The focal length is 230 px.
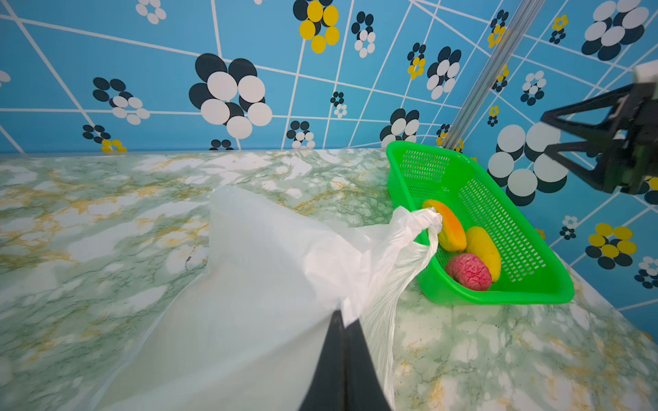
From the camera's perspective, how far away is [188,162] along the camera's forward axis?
474 millimetres

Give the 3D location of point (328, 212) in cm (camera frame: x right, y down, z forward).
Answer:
(-3.0, 4.1, 47.6)

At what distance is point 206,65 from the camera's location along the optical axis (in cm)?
44.2

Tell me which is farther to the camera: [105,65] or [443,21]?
[443,21]

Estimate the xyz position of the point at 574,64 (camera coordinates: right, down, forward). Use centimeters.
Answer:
(56.7, -28.7, 56.2)

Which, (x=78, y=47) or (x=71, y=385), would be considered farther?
(x=78, y=47)

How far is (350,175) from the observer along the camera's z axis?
0.583 meters

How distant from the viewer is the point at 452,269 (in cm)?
39.3

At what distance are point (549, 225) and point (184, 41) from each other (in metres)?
0.941

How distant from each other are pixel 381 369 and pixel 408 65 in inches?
25.59

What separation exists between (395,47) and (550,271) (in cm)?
54.2

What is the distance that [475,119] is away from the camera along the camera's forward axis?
787 millimetres

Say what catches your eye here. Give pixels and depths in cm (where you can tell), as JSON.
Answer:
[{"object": "knot", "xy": [429, 219]}, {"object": "green basket", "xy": [498, 297], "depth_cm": 32.9}]

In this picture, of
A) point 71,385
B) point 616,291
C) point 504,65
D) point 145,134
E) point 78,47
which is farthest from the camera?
point 504,65

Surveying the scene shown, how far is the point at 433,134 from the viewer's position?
0.827 metres

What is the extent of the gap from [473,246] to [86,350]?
1.888 feet

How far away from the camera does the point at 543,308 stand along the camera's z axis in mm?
444

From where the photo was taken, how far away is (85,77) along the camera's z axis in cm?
38.8
